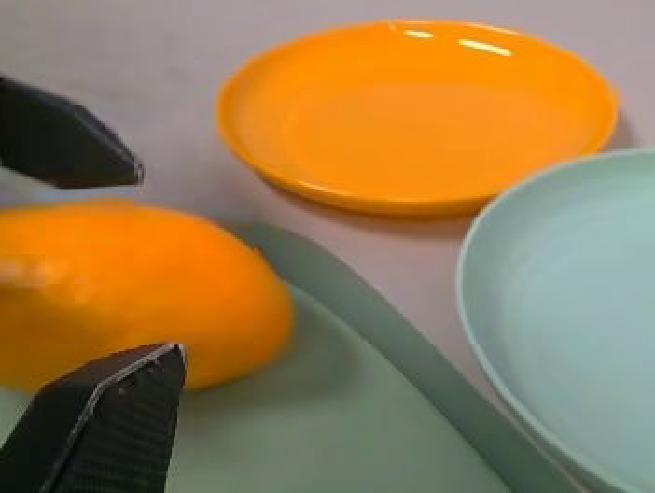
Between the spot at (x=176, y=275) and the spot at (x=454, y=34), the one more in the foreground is the spot at (x=176, y=275).
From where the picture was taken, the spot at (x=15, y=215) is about 216 mm away.
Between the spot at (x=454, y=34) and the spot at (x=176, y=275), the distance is 286 mm.
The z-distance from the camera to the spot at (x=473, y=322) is 230 mm.
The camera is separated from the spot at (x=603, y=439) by 202 mm.
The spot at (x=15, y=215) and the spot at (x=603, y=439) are 180 mm apart.
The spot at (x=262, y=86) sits 404 mm from the camera.
